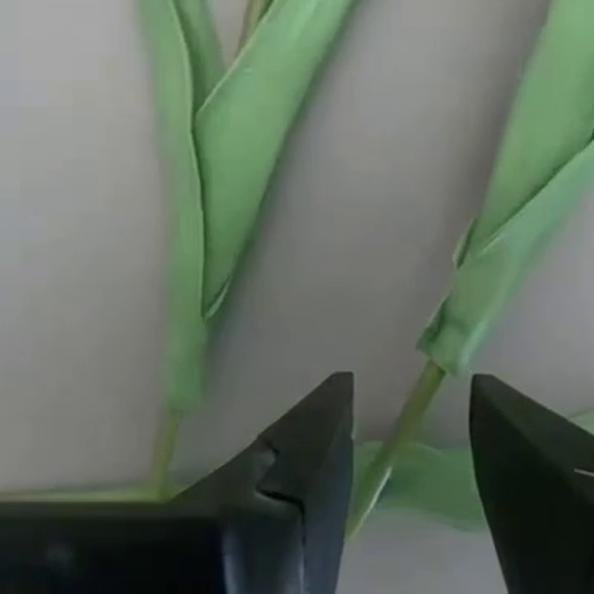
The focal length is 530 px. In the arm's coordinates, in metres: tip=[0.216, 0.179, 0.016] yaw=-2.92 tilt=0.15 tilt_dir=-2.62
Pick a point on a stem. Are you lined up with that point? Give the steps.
Stem: pixel (413, 413)
Spot straight below the gripper: (400, 356)
Gap right in the image ~ 0.000 m
Gap up in the image ~ -0.009 m
Image right, in the arm's axes = (cos(yaw), sin(yaw)) = (cos(-2.92), sin(-2.92)) = (-0.976, -0.220)
Image up, in the arm's axes = (-sin(yaw), cos(yaw)) = (0.220, -0.976)
Move = gap right * image right + gap up * image up = 0.000 * (-0.976, -0.220) + (-0.009) * (0.220, -0.976) = (-0.002, 0.009) m
Goal = tip + move = (0.216, 0.179) + (-0.002, 0.009) = (0.214, 0.188) m
Length of the move = sqrt((-0.002)**2 + 0.009**2) = 0.009 m
Lined up (within 0.02 m)? 0.009 < 0.02, so yes
